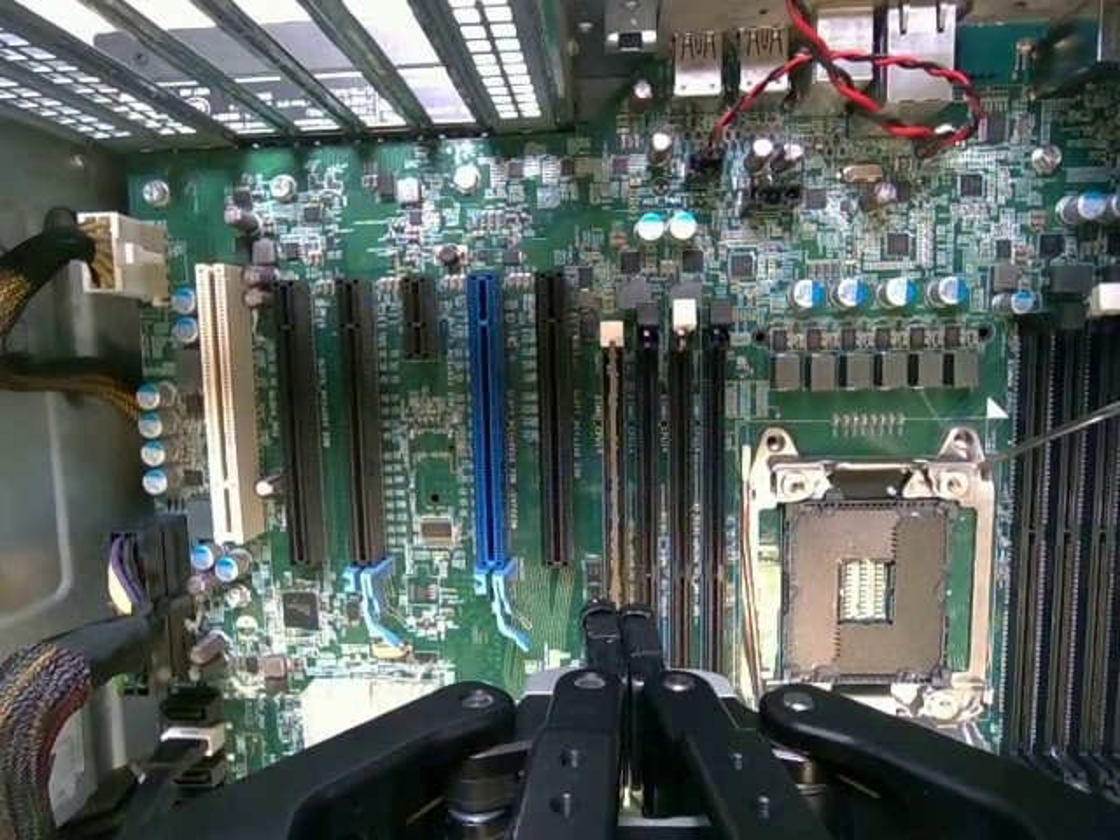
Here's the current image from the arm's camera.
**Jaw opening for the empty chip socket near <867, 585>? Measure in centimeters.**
4.7

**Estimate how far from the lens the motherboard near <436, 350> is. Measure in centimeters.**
21.4

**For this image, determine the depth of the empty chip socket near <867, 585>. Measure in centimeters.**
21.3

